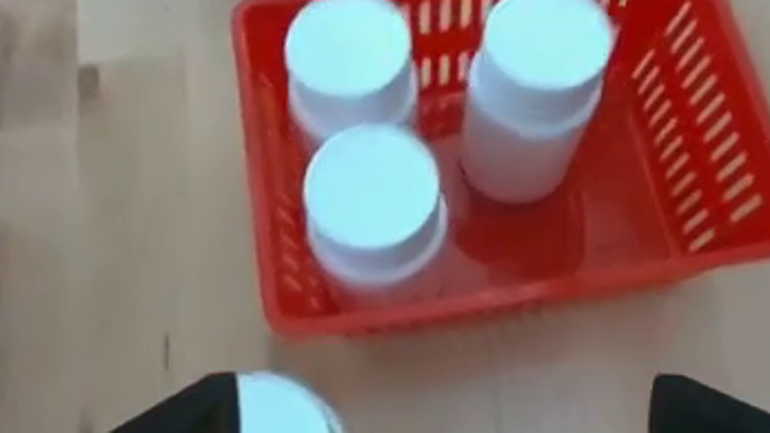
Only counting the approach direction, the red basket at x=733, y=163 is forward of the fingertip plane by 5.1 inches.
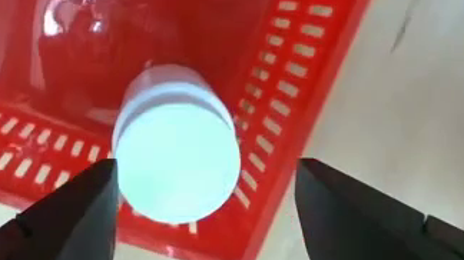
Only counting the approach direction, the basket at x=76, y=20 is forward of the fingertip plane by 3.8 inches.
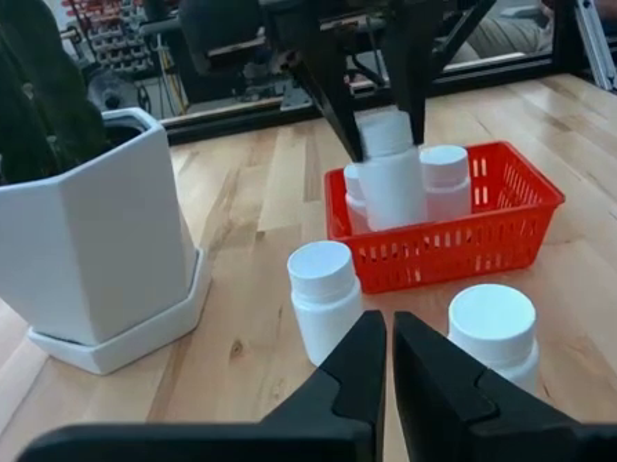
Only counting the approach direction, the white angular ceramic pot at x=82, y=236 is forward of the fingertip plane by 6.0 inches.
